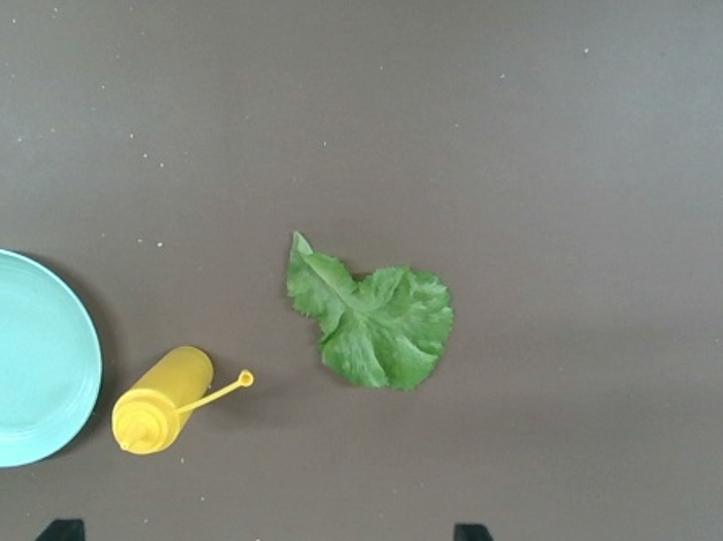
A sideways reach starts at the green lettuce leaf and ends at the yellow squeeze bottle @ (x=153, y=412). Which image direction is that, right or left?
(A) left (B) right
A
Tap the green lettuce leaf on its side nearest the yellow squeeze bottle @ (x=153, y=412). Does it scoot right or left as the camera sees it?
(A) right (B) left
A
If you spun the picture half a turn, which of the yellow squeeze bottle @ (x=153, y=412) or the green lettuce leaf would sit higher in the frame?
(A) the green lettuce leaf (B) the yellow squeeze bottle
B
